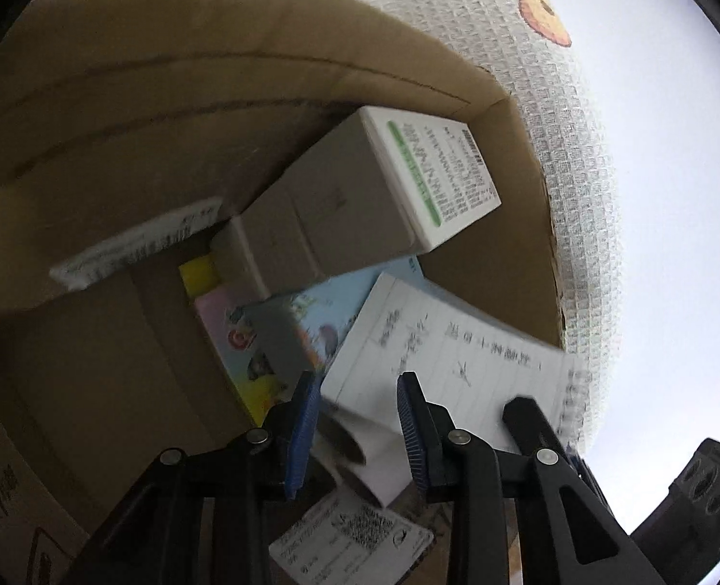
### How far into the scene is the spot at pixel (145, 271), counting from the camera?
0.172m

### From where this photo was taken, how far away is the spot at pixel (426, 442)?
0.076m

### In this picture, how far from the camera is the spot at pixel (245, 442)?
0.072m

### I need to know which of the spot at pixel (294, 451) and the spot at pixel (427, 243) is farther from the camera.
the spot at pixel (427, 243)

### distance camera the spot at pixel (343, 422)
0.147m

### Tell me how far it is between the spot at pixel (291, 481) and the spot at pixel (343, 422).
0.087m

